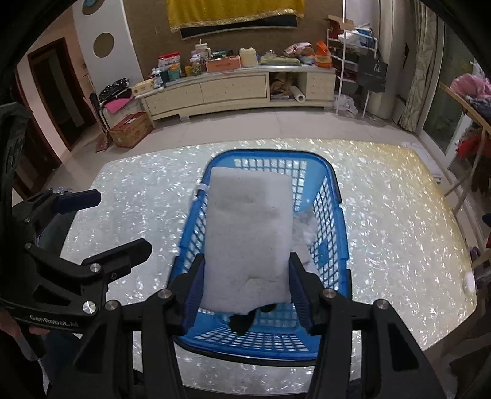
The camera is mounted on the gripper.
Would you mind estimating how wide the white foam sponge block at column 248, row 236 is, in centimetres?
5.2
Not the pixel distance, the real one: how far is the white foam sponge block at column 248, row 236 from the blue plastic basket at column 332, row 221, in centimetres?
13.6
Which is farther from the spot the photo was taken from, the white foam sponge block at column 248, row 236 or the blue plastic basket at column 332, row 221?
blue plastic basket
